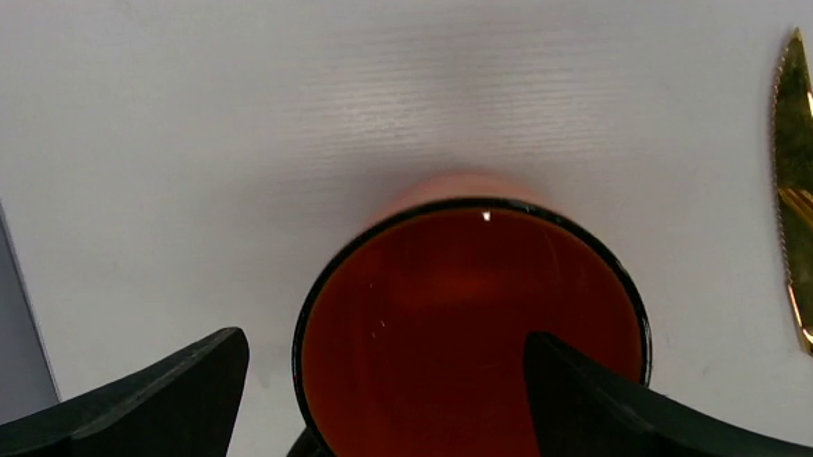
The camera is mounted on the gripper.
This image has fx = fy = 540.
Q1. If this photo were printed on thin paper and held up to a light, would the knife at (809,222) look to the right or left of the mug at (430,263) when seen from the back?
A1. left

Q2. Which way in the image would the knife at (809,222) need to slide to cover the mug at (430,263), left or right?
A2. left

